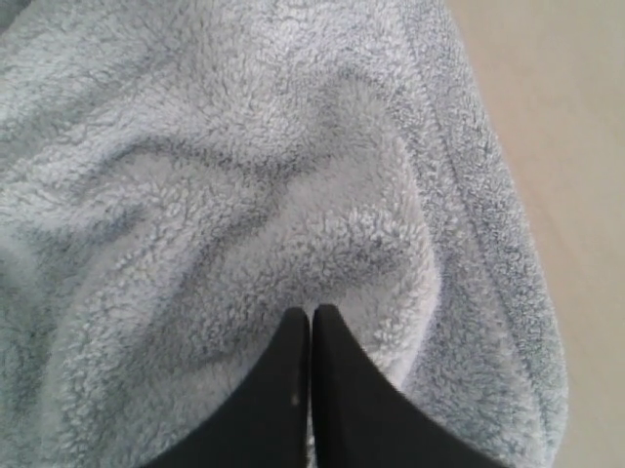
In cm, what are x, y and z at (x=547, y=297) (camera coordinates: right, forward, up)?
(8.1, 16.7, -2.9)

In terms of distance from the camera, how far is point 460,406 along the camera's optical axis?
15.7cm

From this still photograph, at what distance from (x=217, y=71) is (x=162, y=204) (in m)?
0.048

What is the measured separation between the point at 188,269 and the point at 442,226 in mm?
89

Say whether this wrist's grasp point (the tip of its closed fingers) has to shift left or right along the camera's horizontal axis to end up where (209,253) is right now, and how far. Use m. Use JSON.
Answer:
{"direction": "left", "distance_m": 0.033}

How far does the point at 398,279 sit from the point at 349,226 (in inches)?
0.91

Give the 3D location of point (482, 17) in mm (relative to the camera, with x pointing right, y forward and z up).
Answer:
(61, 173, 70)

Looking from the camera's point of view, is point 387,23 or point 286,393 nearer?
point 286,393

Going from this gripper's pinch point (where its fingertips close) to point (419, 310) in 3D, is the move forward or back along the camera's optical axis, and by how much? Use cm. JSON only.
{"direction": "forward", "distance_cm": 2.9}

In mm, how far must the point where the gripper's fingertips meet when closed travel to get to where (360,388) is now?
41

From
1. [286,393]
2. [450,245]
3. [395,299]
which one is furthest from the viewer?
[450,245]

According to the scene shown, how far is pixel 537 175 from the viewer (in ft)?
0.556

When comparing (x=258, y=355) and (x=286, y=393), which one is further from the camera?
(x=258, y=355)

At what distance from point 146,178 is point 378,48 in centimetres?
9.4

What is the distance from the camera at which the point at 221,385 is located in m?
0.151

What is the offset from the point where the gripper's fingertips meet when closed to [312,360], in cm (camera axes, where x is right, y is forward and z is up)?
(0.1, -1.8, 0.1)

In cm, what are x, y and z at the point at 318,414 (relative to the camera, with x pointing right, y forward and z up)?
(0.2, 9.3, -3.9)

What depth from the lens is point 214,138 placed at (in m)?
0.165

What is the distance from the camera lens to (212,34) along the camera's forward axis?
0.533 ft

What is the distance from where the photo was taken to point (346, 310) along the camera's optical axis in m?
0.150

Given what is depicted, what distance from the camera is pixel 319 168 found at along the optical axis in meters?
0.171

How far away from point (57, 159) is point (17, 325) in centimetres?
6.2

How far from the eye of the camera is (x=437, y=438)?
66 millimetres

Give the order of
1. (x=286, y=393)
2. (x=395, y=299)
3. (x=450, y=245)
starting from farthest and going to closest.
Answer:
(x=450, y=245) → (x=395, y=299) → (x=286, y=393)

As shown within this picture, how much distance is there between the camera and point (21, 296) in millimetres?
173

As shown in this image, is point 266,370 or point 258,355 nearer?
point 266,370
